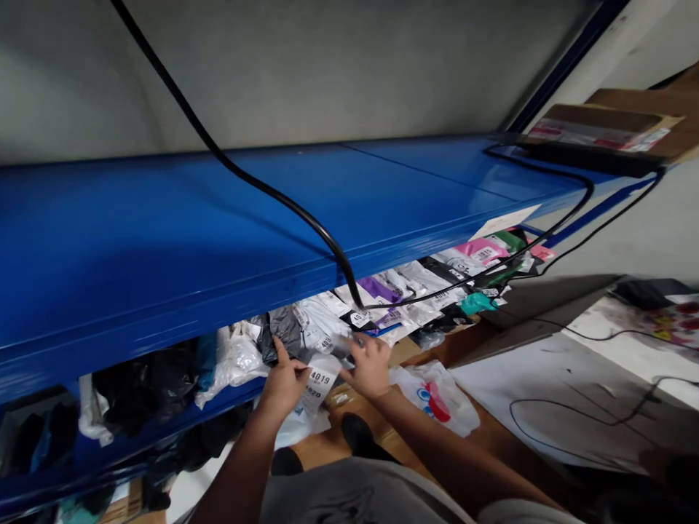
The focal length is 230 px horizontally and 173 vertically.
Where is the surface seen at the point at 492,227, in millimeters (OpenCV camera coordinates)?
(162, -55, 320)

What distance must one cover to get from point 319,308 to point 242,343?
194 mm

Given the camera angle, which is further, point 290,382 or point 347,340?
point 347,340

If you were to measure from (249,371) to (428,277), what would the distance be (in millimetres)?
525

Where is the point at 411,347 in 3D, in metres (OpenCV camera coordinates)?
(0.262, 0.517, 1.143)

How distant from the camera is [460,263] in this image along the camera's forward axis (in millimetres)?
759

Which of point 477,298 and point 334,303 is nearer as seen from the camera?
point 334,303

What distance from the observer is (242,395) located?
1.445 feet

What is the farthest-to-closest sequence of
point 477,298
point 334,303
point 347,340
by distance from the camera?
1. point 477,298
2. point 334,303
3. point 347,340

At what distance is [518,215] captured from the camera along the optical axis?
13.18 inches

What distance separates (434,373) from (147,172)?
5.727 ft

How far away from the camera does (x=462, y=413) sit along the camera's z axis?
1390 mm

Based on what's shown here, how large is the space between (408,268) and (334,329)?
12.29 inches

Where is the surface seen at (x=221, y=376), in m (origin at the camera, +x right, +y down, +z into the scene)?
(-0.240, 0.287, 0.392)

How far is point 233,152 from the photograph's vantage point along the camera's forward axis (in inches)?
14.94

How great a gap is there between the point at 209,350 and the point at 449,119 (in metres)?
0.98

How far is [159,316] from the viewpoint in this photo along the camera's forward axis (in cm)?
10.8

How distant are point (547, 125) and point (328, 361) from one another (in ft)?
2.64

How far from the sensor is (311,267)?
0.536 feet

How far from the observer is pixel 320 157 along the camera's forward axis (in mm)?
402

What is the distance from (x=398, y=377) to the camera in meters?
1.38

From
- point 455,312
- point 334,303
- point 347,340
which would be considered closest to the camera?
point 347,340

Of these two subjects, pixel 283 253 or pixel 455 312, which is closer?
pixel 283 253
